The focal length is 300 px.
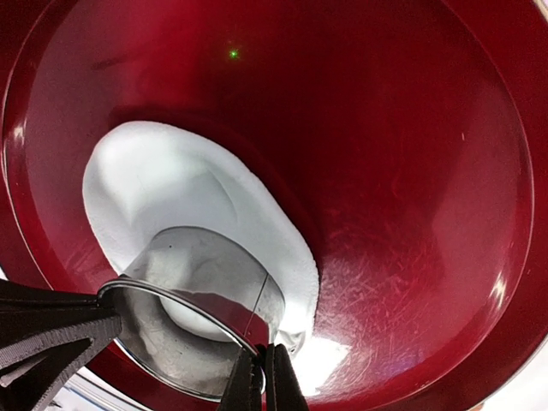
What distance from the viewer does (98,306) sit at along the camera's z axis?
9.8cm

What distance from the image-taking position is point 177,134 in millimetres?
86

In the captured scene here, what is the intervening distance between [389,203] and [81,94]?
0.398 ft

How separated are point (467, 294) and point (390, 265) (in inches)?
1.59

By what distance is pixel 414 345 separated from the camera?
11.8 cm

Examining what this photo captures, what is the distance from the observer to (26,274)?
0.516 ft

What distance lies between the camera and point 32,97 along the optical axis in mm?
101

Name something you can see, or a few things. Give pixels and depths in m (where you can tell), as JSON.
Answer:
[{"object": "shiny metal ring cutter", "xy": [205, 274]}, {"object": "round red tray", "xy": [411, 171], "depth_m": 0.083}]

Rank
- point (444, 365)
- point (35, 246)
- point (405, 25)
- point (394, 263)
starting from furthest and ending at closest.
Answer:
point (35, 246) > point (444, 365) > point (394, 263) > point (405, 25)

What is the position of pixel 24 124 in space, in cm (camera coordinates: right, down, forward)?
(-12.2, -4.1, 10.9)

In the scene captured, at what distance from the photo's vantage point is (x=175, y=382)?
109 millimetres

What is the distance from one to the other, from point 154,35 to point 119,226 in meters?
0.077

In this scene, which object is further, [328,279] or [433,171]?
[328,279]

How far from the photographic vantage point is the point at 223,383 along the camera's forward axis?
0.069 metres

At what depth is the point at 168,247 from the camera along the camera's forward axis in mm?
98

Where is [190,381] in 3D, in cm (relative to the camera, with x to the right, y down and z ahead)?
(-3.3, 7.6, 10.9)

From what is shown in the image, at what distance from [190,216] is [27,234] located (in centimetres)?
14.2

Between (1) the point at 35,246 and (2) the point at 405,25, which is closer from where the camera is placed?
(2) the point at 405,25
